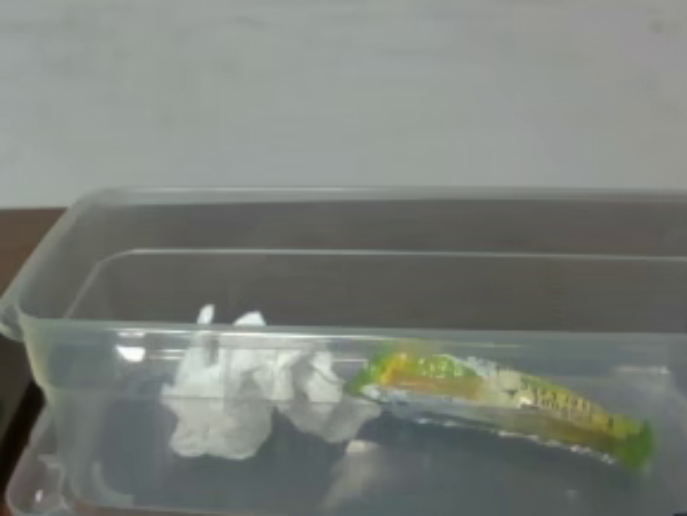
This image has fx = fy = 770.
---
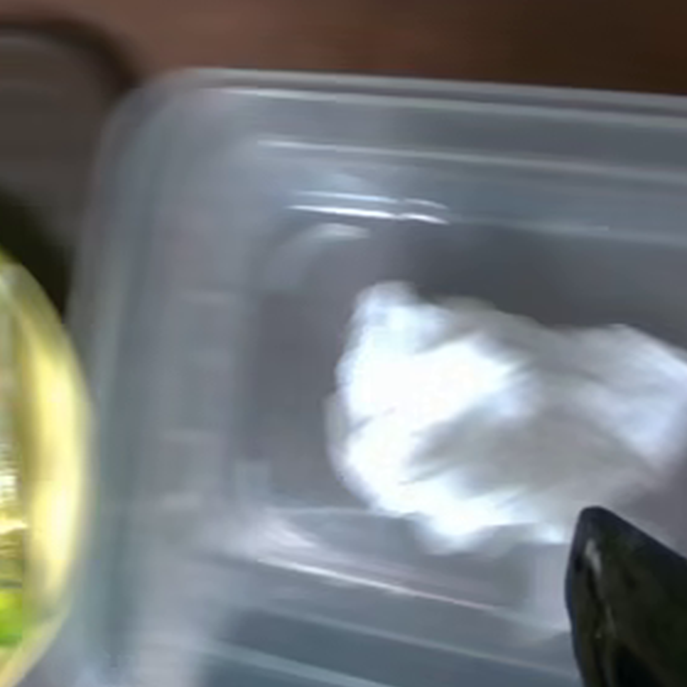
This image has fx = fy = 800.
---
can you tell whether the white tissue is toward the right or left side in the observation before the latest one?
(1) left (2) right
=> 1
